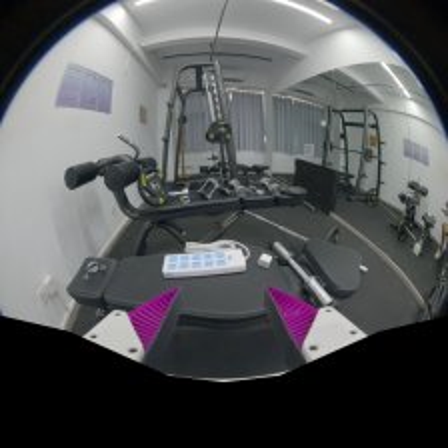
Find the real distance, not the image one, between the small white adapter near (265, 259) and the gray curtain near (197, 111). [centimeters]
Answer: 449.6 centimetres
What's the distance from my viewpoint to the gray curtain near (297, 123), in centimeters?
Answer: 428.6 centimetres
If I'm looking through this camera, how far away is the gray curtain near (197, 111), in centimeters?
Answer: 382.0 centimetres
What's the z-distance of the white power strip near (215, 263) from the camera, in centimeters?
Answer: 61.2 centimetres
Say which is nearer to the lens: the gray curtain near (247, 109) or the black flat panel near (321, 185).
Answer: The black flat panel
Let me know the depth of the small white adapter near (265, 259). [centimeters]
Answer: 62.0 centimetres
